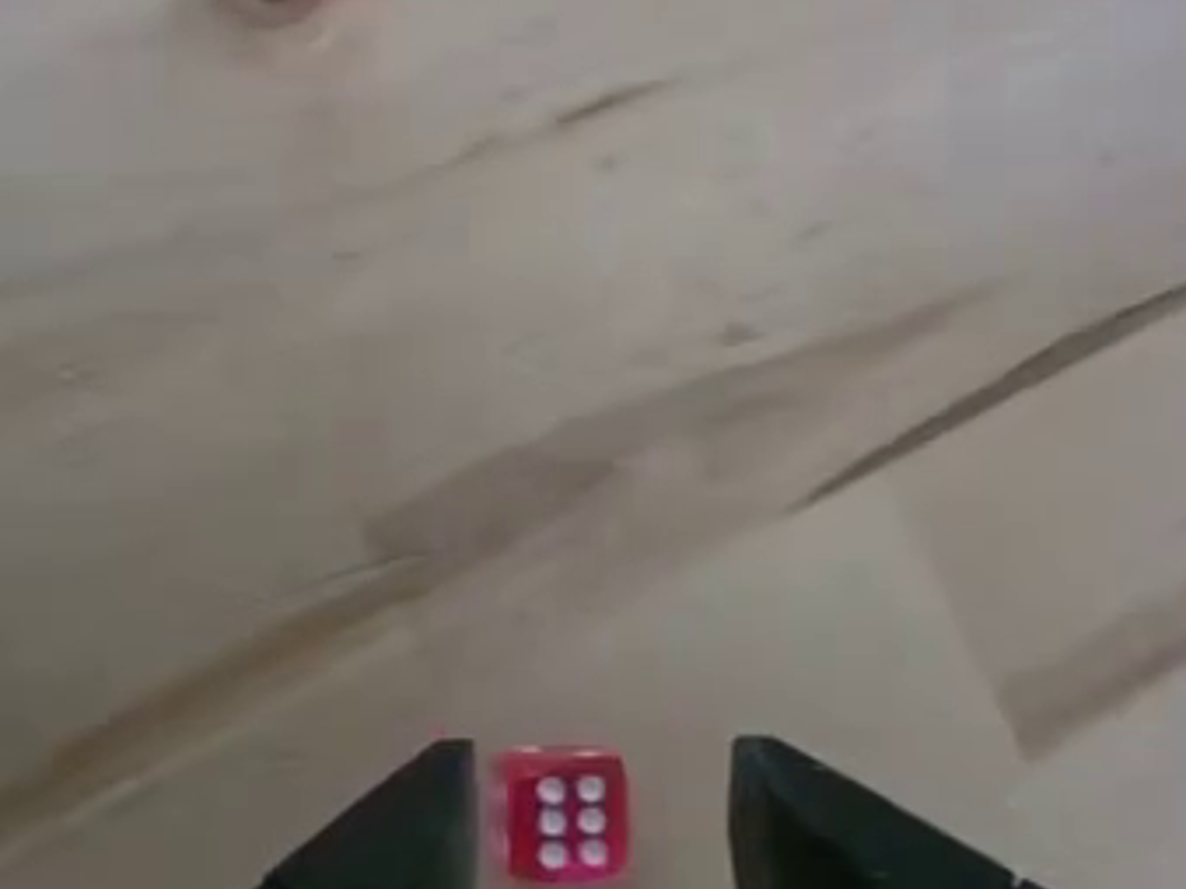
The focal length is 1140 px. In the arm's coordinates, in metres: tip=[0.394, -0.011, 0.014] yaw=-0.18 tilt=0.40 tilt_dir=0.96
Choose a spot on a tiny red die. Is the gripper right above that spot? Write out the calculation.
Tiny red die: pixel (565, 792)
Spot straight below the gripper: (567, 749)
Gap right in the picture ≈ 0.000 m
Gap up in the picture ≈ -0.004 m
Picture right, in the arm's axes = (cos(yaw), sin(yaw)) = (cos(-0.18), sin(-0.18)) = (0.984, -0.179)
Picture up, in the arm's axes = (-sin(yaw), cos(yaw)) = (0.179, 0.984)
Move = gap right × picture right + gap up × picture up = 0.000 × (0.984, -0.179) + (-0.004) × (0.179, 0.984) = (-0.001, -0.004) m
New position = tip + move = (0.394, -0.011) + (-0.001, -0.004) = (0.393, -0.015) m
Distance to move = √((-0.001)² + (-0.004)²) = 0.004 m
Lined up (within 0.02 m)? 0.004 < 0.02, so yes
